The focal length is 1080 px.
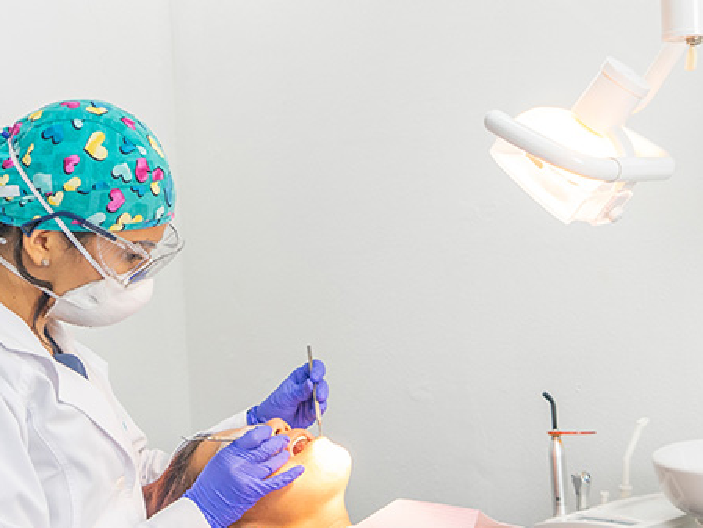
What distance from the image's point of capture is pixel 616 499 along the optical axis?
217 centimetres

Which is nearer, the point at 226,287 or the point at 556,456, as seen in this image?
the point at 556,456

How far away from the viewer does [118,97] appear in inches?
97.6

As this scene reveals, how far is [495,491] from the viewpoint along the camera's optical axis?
2336 millimetres

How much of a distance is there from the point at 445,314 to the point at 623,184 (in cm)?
101

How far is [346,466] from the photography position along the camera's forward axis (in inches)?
65.9

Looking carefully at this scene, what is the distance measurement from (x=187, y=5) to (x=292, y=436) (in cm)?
136

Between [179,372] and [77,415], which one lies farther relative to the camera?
[179,372]

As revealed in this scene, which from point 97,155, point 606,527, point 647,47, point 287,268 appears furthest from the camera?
point 287,268

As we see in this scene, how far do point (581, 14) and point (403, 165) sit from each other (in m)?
0.51

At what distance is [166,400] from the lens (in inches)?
102

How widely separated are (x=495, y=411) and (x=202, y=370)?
0.76 metres

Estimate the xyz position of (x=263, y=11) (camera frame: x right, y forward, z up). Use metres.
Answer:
(-0.20, 2.57, 0.59)

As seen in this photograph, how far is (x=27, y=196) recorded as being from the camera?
1346 millimetres

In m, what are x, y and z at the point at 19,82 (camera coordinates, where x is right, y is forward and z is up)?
(-0.63, 2.17, 0.35)

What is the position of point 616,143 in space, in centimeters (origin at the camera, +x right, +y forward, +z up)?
(35, 141, 16)

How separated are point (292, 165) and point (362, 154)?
184 millimetres

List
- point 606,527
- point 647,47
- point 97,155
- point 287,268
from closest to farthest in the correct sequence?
point 97,155
point 606,527
point 647,47
point 287,268

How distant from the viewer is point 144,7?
2.59m

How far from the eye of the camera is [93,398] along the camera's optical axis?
1.41m

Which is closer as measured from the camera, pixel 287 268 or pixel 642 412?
pixel 642 412

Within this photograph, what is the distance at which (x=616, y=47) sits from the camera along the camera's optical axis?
218 cm

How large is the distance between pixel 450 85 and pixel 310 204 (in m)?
0.43
